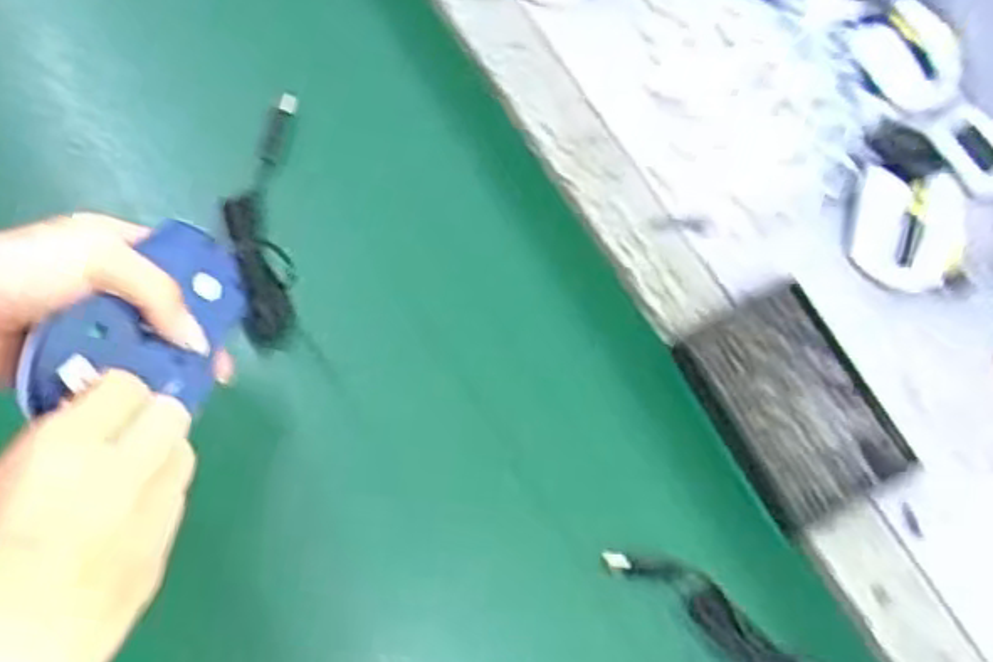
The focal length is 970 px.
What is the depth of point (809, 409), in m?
0.59
